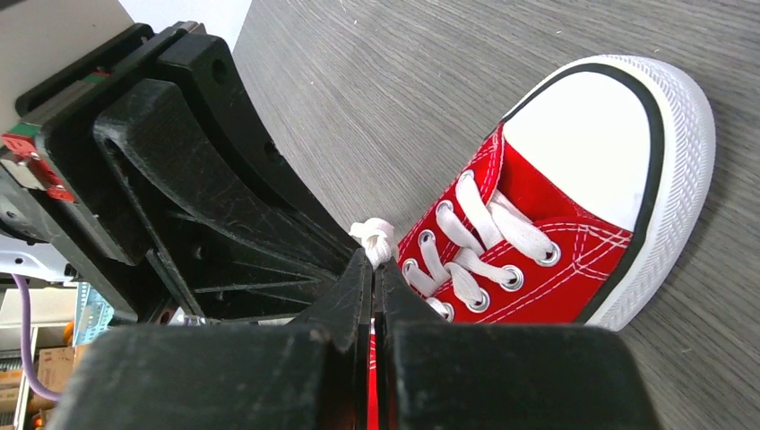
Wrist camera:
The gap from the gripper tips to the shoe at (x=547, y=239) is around 6.4 centimetres.
